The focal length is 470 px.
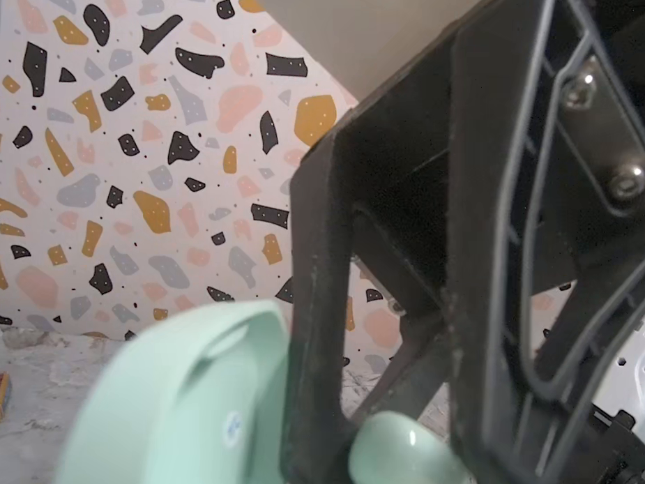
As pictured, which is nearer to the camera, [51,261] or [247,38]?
[247,38]

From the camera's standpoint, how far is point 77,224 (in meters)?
0.711

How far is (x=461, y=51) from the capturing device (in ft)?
0.305

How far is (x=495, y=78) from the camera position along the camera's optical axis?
8.2cm

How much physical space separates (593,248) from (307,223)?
0.066 metres

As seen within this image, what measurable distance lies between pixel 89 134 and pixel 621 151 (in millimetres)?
693

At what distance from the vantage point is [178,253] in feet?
2.309

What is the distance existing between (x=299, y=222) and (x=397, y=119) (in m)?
0.034

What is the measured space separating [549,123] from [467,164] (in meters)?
0.017

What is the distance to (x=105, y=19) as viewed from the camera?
0.634 meters

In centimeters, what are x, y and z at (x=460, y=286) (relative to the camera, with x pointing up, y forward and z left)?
(-0.6, 6.7, -2.1)

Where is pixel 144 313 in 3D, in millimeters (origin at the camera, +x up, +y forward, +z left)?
(-102, 736, 256)

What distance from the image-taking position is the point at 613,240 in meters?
0.095

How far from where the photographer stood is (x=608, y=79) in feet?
0.293

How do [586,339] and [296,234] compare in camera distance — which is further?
[296,234]

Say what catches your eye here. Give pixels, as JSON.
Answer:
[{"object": "whitish-mint earbud", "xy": [404, 468]}]

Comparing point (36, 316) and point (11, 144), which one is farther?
point (36, 316)

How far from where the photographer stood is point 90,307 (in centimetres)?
74.3
